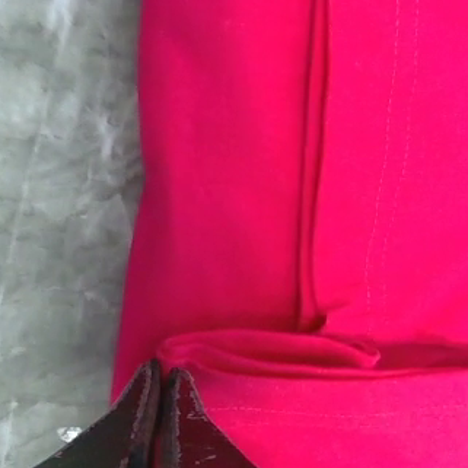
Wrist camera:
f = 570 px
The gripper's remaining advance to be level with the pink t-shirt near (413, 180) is 2 inches.
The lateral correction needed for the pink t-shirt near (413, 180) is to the right.
